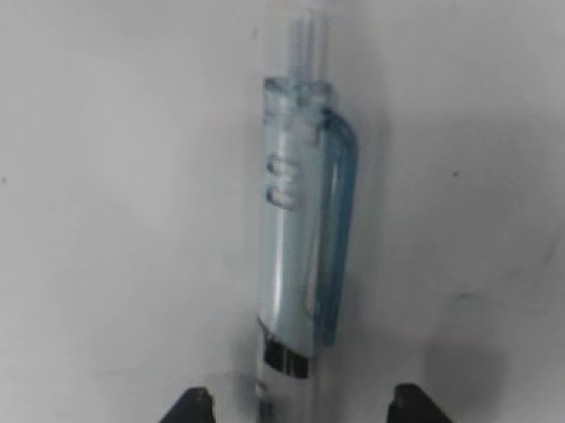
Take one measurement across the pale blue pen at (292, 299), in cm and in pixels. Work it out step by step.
True span ≈ 1.5 cm
Edge pixels: (258, 298), (338, 301)
Span in the image = √((338 − 258)² + (301 − 298)²) = 80 px
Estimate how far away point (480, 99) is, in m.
0.100
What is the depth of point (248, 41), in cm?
9.8
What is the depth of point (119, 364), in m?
0.127
